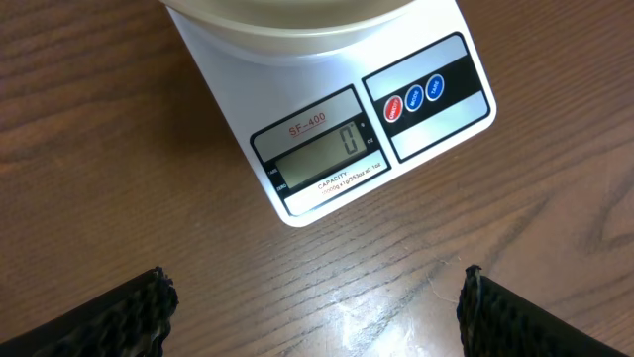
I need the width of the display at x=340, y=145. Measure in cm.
I'd say 2 cm.
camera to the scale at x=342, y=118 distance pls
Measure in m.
0.19 m or so.
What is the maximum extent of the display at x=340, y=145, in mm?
It measures roughly 52 mm.
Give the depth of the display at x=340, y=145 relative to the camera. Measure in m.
That's 0.19 m.
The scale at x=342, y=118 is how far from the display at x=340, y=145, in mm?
They're about 16 mm apart.
